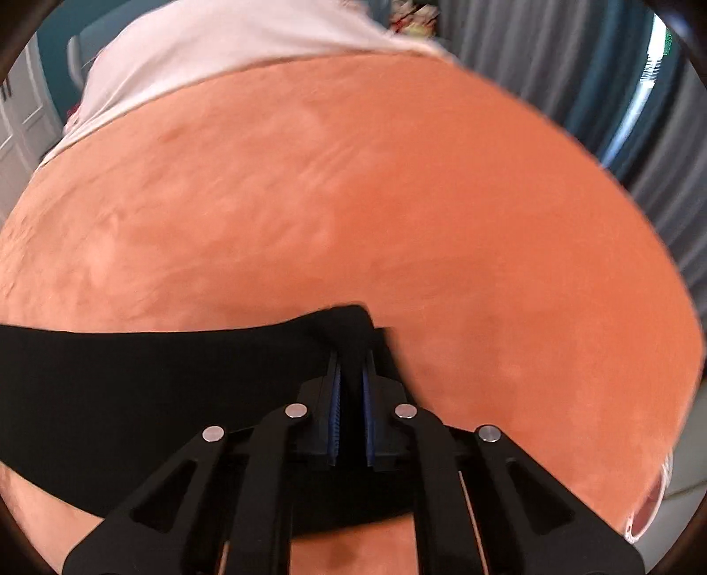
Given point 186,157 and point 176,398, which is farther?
point 186,157

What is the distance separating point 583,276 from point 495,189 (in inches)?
5.06

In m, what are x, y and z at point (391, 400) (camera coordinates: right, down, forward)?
(0.014, 0.040, 0.089)

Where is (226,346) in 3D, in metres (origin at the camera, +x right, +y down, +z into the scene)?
(-0.070, 0.032, 0.138)

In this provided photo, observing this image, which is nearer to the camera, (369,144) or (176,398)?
(176,398)

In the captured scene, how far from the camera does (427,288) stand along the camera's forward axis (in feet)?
0.588

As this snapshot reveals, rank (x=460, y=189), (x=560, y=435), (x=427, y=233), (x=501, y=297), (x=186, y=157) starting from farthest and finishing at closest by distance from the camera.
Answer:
(x=186, y=157) > (x=460, y=189) > (x=427, y=233) > (x=501, y=297) > (x=560, y=435)

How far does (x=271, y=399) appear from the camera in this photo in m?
0.125

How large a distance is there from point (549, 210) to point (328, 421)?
0.305 meters

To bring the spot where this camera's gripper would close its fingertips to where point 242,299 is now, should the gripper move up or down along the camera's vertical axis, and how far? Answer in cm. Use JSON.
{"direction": "up", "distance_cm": 2.9}

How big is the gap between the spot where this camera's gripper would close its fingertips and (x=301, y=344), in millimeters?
31

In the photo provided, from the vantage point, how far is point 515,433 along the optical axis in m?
0.124

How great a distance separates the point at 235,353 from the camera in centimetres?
13.7

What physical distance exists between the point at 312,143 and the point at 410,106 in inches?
8.14

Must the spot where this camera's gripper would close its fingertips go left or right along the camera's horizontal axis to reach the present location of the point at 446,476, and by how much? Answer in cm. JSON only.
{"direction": "right", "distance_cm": 2.2}

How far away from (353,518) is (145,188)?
1.241 ft

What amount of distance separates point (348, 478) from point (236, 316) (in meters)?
0.119

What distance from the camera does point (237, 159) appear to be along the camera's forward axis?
0.266 metres

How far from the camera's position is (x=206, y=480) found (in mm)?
47

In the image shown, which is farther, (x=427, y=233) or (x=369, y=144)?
(x=369, y=144)

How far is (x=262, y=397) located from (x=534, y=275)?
21.4 cm

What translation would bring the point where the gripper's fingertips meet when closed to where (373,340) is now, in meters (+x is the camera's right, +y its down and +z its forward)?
(0.010, -0.009, 0.009)

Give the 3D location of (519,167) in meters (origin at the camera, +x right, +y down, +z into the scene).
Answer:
(0.218, -0.156, 0.279)

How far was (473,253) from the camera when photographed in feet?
0.645

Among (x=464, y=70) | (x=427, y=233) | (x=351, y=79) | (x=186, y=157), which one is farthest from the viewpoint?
(x=464, y=70)

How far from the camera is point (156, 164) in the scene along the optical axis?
277 millimetres

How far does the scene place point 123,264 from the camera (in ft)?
0.616
